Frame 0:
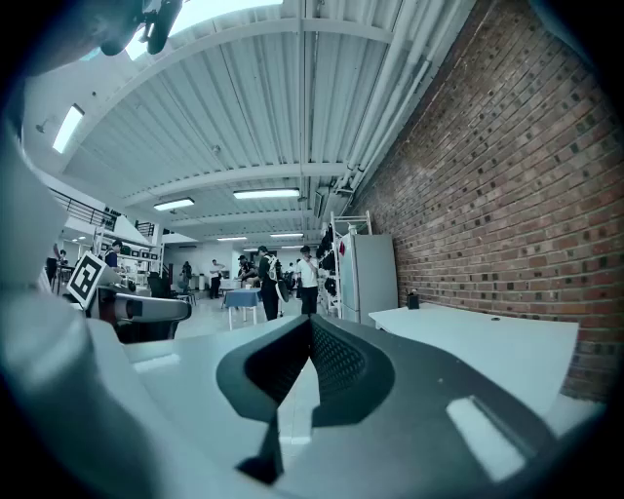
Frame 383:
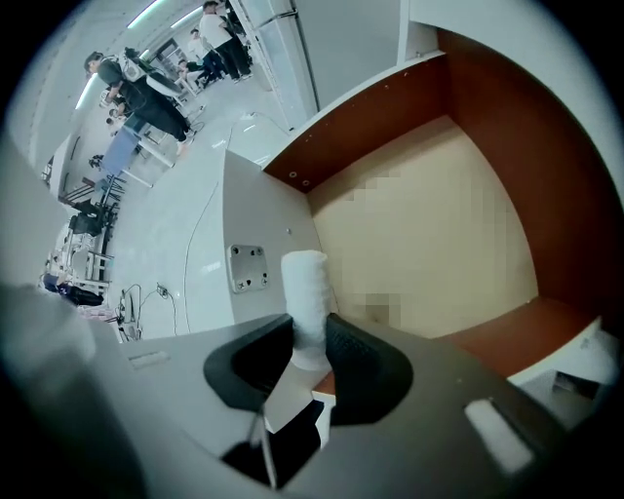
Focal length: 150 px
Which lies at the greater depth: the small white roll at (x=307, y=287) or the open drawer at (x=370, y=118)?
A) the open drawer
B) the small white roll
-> A)
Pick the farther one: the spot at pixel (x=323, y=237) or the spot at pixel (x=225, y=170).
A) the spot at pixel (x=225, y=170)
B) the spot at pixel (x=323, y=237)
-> B)
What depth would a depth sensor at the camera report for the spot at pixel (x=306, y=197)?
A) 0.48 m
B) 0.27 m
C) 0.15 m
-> B)
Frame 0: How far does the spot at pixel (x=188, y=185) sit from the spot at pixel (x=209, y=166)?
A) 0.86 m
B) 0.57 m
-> B)
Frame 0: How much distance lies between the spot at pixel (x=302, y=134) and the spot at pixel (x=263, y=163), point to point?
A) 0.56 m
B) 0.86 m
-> B)
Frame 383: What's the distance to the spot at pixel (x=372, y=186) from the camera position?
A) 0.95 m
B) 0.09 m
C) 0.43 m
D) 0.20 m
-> D)
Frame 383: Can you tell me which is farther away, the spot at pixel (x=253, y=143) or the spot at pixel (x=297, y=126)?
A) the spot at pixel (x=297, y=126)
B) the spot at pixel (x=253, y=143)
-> B)
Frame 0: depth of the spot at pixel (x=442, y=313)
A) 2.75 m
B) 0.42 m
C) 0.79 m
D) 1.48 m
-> C)
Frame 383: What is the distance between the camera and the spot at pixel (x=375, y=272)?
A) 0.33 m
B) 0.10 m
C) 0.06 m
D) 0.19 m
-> D)
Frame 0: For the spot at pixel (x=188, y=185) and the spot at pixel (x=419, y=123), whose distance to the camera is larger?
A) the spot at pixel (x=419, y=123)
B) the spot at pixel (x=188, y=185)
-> B)
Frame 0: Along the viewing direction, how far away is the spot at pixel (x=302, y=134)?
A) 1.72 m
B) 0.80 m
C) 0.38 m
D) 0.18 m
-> A)
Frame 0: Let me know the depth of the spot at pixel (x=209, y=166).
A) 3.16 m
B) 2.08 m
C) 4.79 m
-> B)
